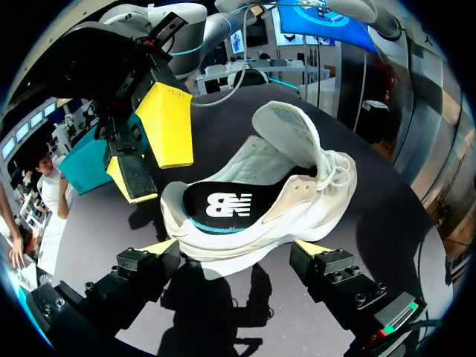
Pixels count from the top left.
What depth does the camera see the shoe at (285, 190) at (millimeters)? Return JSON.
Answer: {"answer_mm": 123}
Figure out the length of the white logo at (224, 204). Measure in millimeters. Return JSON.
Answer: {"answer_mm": 37}
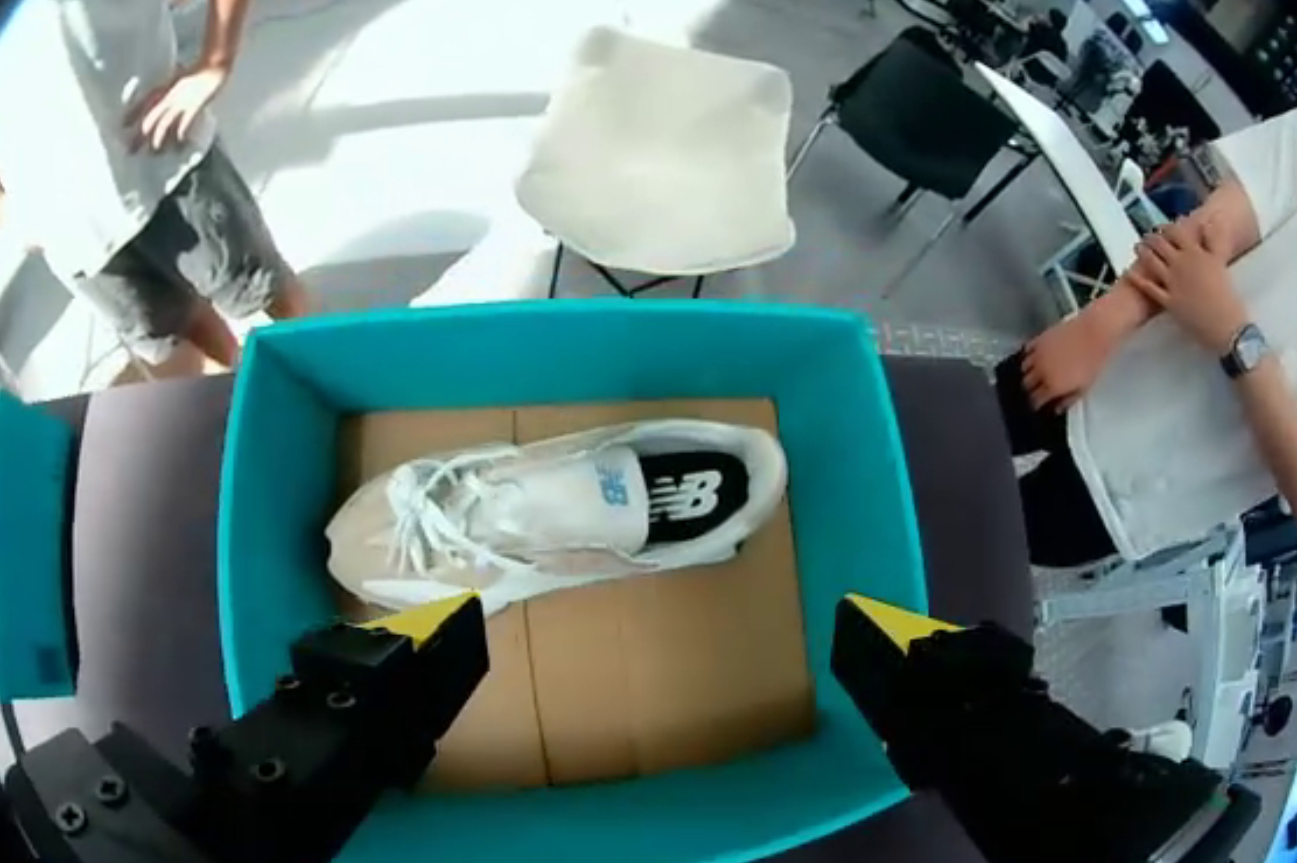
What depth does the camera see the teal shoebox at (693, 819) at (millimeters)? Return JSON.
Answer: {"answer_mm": 218}
